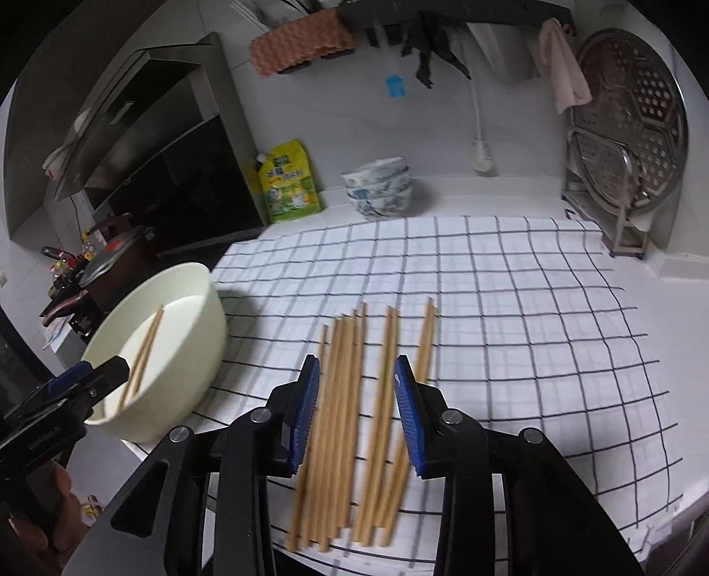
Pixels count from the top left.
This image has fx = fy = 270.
Is the spot at (527, 149) more in the foreground than the loose chopsticks near (349, 425)? True or false?
false
Is the spot at (217, 250) more in the foreground than the spot at (200, 271)? True or false?
false
Is the spot at (154, 360) more in the foreground than the spot at (568, 184)? True or false?
true
Is the spot at (197, 168) more in the foreground than the spot at (354, 266)? True or false?
false
Tell me how far it is between the spot at (568, 184) and the loose chopsticks near (349, 425). Measure in meters.
0.589 meters
How far would I have to move to get from the spot at (354, 266) to the spot at (200, 271) in a straight line, in meters?
0.225 meters
Estimate how far the spot at (527, 149) lies from the spot at (197, 168) in the physical scene. Measure in meters.
0.712 meters
